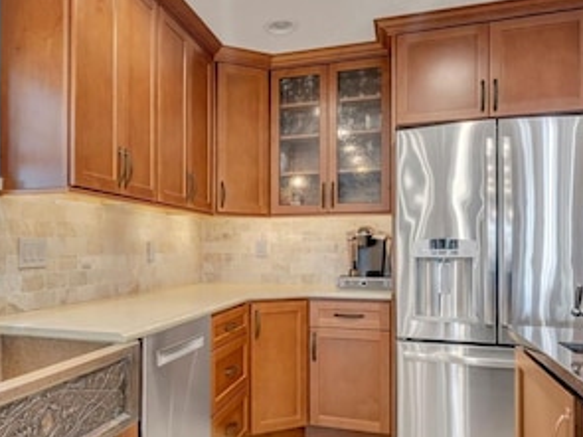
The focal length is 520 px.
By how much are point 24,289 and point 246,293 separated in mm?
1313

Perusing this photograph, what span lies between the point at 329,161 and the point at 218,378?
64.3 inches

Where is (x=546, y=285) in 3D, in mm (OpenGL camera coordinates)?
(1177, -333, -2672)

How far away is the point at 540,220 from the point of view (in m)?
2.70

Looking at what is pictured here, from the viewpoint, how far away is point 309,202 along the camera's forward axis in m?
3.45

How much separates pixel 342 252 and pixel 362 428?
3.77 ft

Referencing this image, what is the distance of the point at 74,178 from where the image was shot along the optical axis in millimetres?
1818

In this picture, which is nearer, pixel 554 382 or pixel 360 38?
pixel 554 382

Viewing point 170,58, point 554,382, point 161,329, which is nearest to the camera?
point 554,382

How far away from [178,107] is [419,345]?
178 centimetres

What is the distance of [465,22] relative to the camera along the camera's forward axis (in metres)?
2.94

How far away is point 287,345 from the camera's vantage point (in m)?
2.97

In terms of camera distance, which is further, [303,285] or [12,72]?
[303,285]

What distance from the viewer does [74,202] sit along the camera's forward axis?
89.1 inches

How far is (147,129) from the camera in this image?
94.7 inches

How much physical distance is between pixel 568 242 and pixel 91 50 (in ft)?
7.58

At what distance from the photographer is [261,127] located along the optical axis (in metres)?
3.47

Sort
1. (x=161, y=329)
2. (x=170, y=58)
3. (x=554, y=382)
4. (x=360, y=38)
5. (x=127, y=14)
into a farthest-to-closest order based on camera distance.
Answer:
(x=360, y=38) > (x=170, y=58) > (x=127, y=14) > (x=161, y=329) > (x=554, y=382)

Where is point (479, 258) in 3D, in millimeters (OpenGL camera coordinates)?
(891, -207, -2725)

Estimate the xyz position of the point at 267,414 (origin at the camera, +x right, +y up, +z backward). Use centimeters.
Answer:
(-16, -111, -288)

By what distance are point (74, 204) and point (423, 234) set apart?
5.73 feet

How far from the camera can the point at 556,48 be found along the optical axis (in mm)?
2854

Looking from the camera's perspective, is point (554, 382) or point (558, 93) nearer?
point (554, 382)
